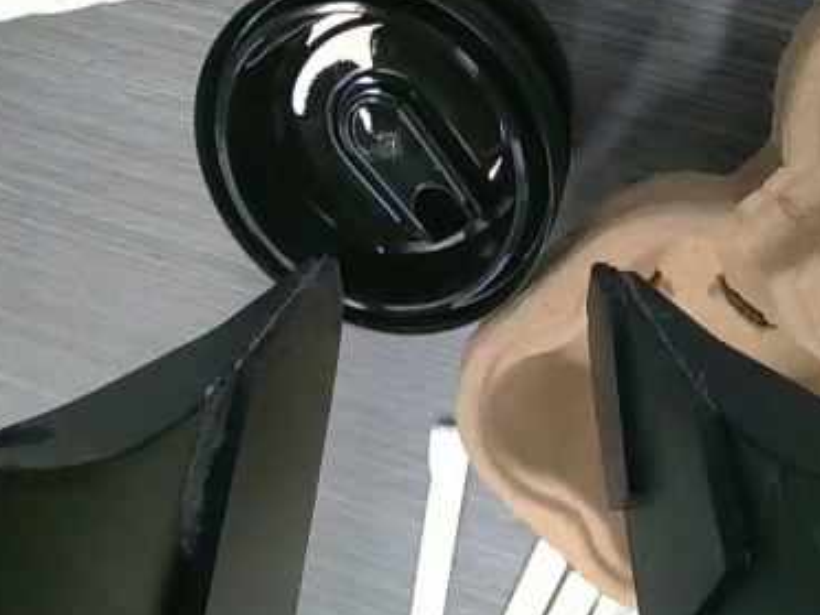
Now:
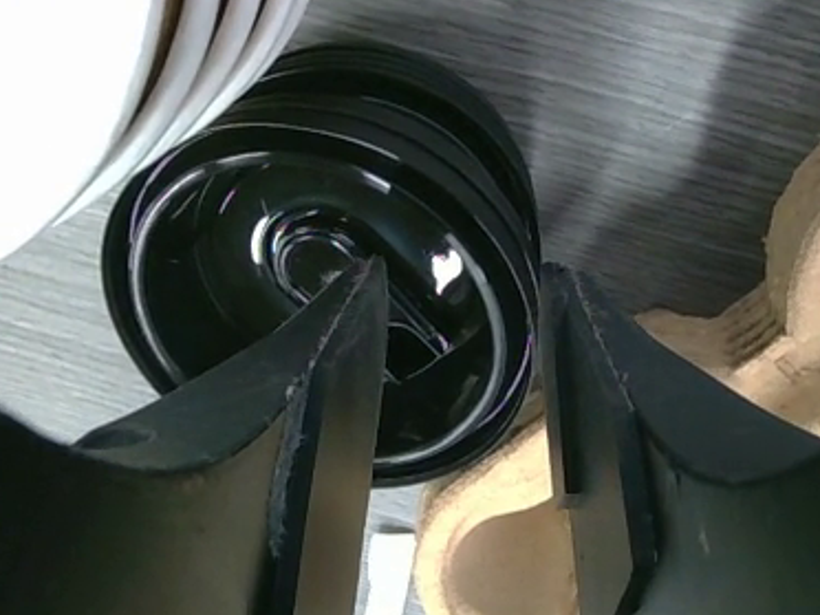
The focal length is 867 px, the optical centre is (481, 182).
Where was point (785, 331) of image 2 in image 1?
[782, 162]
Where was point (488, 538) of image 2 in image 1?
[522, 381]
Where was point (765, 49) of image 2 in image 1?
out of view
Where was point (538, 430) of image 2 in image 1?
[562, 266]
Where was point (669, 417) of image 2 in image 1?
on the gripper
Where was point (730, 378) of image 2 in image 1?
[734, 210]
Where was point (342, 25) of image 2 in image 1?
out of view
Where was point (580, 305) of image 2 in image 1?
on the gripper
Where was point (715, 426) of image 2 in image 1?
on the gripper
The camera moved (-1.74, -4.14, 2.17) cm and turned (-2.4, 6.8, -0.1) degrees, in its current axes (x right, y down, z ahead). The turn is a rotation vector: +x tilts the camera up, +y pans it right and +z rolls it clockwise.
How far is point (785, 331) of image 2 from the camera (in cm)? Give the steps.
In image 1: (782, 162)
Lens distortion: small
Corrected for the turn = (782, 162) rotated by (2.4, -6.8, 0.1) degrees = (671, 127)
Disparity in y = 127 - 331 = -204 px
Pixels from centre = 127 - 182 = -55 px
Depth = (focal length * move down - pixels from centre * move ahead) / disparity = (867 * (-4.14) - (-55) * 2.17) / (-204) = (-3589.38 - (-119.35)) / (-204) = -3470.03 / (-204) = 17.0 cm
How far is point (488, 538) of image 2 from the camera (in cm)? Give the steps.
In image 1: (522, 381)
Lens distortion: small
Corrected for the turn = (522, 381) rotated by (2.4, -6.8, 0.1) degrees = (419, 343)
Disparity in y = 343 - 538 = -195 px
Pixels from centre = 343 - 182 = 161 px
Depth = (focal length * move down - pixels from centre * move ahead) / disparity = (867 * (-4.14) - 161 * 2.17) / (-195) = (-3589.38 - 349.37) / (-195) = -3938.75 / (-195) = 20.2 cm
